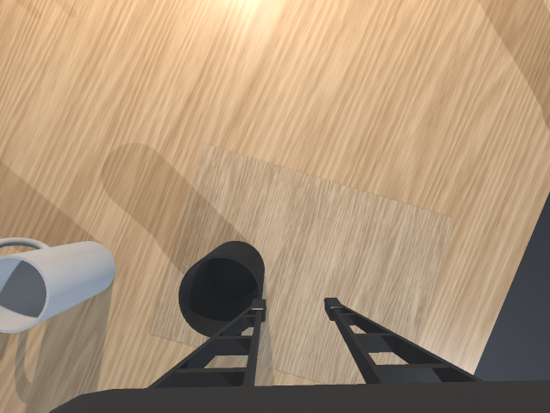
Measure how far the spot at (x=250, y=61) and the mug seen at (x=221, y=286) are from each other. ~13.1 inches
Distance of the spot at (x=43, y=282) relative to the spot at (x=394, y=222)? ~19.3 inches
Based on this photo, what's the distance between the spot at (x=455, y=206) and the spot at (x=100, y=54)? ~22.3 inches
